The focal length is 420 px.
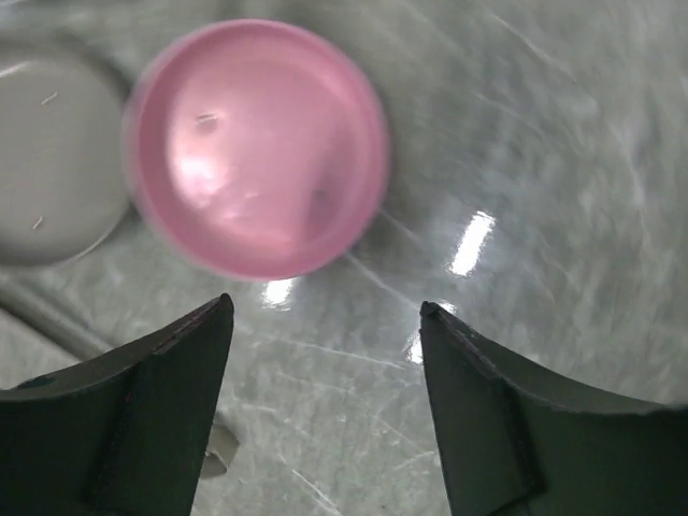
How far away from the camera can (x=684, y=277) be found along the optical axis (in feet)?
0.698

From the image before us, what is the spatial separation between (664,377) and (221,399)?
0.249 meters

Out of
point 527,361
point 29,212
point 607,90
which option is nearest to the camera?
point 527,361

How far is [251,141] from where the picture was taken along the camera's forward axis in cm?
20.4

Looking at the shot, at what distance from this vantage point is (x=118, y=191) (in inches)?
8.55

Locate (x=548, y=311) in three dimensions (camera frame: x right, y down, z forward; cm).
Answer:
(11.0, 2.7, 22.2)

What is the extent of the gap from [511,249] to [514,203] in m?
0.024

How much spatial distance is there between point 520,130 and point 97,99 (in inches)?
8.29

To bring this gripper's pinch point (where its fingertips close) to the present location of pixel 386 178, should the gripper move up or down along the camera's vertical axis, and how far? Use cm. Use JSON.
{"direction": "up", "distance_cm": 5.9}

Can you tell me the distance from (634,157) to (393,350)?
0.155m

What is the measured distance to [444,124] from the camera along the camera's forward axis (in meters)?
0.205

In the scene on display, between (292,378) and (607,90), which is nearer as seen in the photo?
(607,90)

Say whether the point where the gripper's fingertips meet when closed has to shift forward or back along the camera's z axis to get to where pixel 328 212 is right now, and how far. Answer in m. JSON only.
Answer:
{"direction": "forward", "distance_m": 0.065}

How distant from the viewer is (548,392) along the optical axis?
0.074 m

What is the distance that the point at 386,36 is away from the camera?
7.80 inches

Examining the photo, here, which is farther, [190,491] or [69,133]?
[69,133]

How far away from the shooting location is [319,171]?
0.210 m

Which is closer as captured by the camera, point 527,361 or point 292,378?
point 527,361

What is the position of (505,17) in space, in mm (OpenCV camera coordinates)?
(75, -112, 192)

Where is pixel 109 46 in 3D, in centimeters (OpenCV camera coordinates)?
(-11.8, -10.8, 21.0)

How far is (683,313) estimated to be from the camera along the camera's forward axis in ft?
0.712

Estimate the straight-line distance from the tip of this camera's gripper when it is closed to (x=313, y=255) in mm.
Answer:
61

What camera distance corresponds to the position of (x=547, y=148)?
204mm

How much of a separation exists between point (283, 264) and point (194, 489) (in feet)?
0.362

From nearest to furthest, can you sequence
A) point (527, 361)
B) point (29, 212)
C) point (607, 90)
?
point (527, 361), point (607, 90), point (29, 212)

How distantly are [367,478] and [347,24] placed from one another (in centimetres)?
25.3

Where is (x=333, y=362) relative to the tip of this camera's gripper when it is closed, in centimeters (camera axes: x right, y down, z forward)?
(0.1, 4.0, 9.0)
